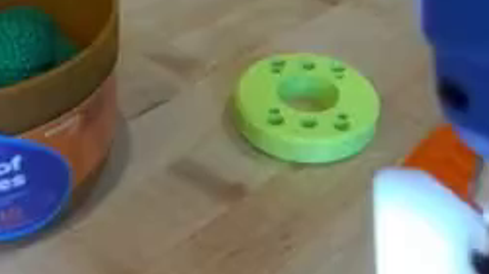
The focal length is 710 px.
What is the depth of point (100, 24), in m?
0.364
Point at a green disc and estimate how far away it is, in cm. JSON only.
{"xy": [306, 100], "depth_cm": 44.7}
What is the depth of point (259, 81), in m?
0.440
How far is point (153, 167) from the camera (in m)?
0.397
